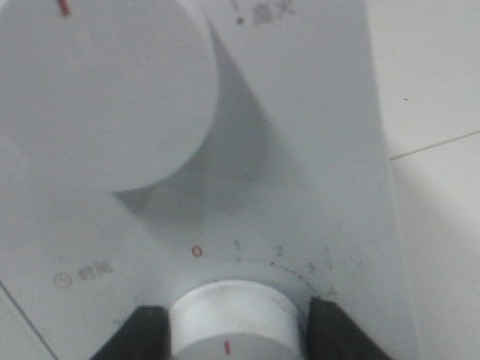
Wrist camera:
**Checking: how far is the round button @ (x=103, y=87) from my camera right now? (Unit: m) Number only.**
0.08

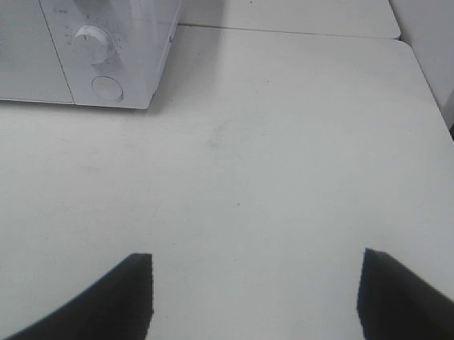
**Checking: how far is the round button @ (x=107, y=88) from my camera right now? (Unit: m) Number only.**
0.49

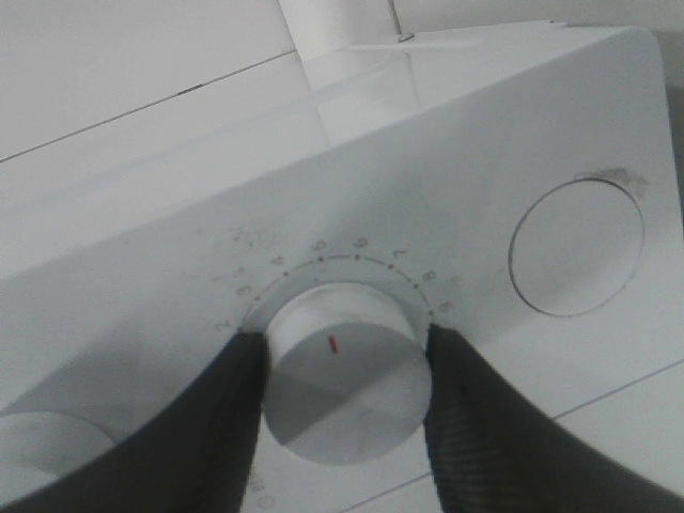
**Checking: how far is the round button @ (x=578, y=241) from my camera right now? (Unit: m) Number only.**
0.13

